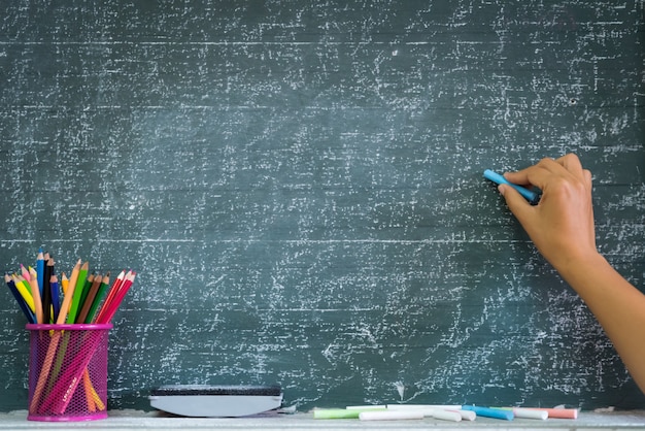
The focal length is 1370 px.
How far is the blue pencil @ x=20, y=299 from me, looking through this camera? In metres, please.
around 1.5 m
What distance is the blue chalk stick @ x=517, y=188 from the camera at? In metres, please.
around 1.5 m
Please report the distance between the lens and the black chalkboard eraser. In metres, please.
around 1.4 m
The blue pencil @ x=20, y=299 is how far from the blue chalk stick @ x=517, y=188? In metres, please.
around 0.6 m
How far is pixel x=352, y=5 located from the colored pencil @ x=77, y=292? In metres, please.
around 0.5 m
